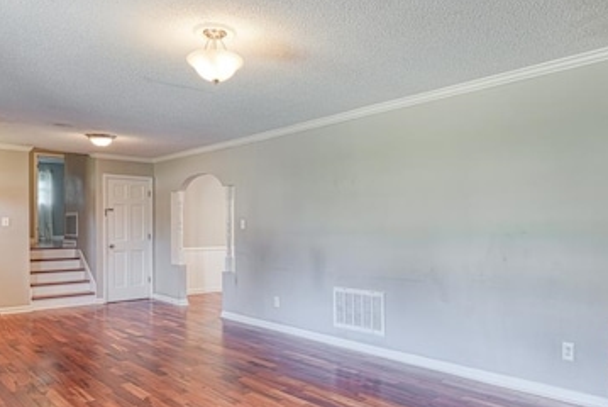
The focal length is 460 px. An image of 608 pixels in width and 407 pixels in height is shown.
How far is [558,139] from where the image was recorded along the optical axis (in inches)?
129

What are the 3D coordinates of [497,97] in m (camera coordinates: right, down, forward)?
(1.52, -0.82, 3.64)

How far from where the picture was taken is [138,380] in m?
3.68

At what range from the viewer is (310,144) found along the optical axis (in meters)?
5.20

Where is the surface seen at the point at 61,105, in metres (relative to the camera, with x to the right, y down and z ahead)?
(-2.29, -0.91, 4.55)

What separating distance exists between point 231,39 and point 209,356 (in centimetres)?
289

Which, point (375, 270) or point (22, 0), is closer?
point (22, 0)

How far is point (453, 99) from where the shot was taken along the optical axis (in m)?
3.94

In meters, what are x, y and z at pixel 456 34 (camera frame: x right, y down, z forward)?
(0.93, -1.02, 2.86)

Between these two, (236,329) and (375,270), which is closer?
(375,270)

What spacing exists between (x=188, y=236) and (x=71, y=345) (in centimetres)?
365

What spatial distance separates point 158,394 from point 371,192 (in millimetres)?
2582

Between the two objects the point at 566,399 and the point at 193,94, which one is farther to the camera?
the point at 193,94

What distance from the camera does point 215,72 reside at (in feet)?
9.04

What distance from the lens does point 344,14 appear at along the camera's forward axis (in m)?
2.61

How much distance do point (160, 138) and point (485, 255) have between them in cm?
435

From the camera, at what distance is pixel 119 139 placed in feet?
20.6

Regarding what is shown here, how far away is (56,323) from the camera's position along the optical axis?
19.7 feet

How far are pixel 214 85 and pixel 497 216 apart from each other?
8.25 ft

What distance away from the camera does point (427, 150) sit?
4.10 metres

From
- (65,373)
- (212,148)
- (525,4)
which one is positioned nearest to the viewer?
(525,4)

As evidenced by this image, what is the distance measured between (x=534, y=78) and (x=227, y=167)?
13.4ft

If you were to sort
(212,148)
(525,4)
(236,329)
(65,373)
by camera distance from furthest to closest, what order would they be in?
(212,148)
(236,329)
(65,373)
(525,4)
